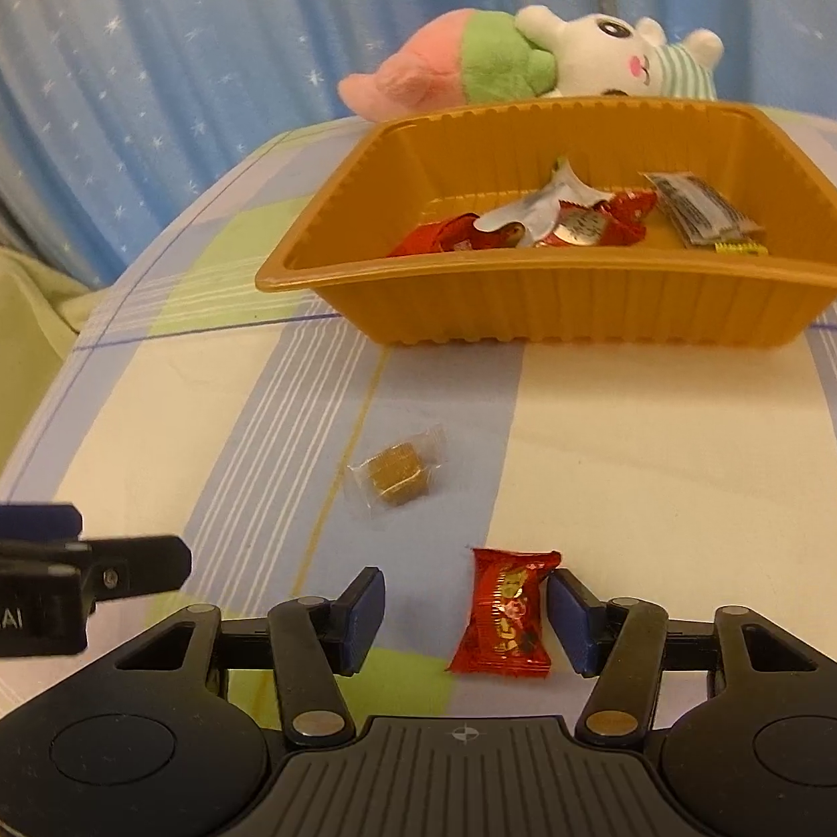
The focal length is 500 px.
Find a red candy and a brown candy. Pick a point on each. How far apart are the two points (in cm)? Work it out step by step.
Red candy: pixel (507, 613), depth ≈ 15.3 cm
Brown candy: pixel (397, 472), depth ≈ 20.1 cm
Gap across the image ≈ 6.0 cm
Depth gap = 20.1 - 15.3 = 4.8 cm
Total distance = √(gap across the image² + depth gap²) = √(6.0² + 4.8²) = 7.7 cm
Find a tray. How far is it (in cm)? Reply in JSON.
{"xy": [572, 310], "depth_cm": 20.3}
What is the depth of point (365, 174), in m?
0.264
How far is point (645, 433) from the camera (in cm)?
19.8
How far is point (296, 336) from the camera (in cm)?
28.1
